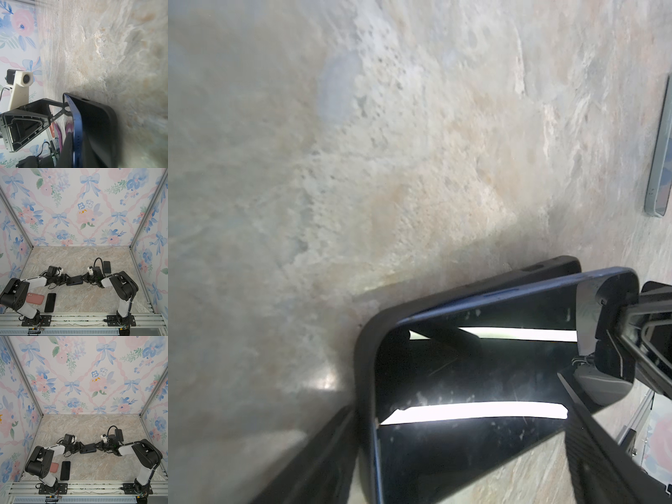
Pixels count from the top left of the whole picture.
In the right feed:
Q1. For the next grasp on the phone case at column 363, row 393, shift left or shift right?
[A] right
[B] left
A1. B

Q2. how about the phone case at column 363, row 393, up or down from the tool axis in the gripper cam?
[A] up
[B] down
A2. A

